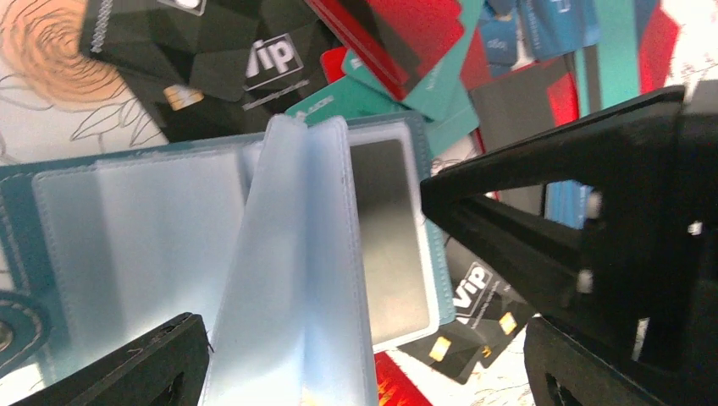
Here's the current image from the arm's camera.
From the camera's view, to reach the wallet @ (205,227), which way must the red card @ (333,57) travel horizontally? left
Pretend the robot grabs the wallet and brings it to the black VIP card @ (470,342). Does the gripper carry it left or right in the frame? right
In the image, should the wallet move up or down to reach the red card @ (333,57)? up
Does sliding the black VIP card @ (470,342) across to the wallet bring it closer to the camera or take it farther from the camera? closer
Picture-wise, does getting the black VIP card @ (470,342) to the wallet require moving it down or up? up
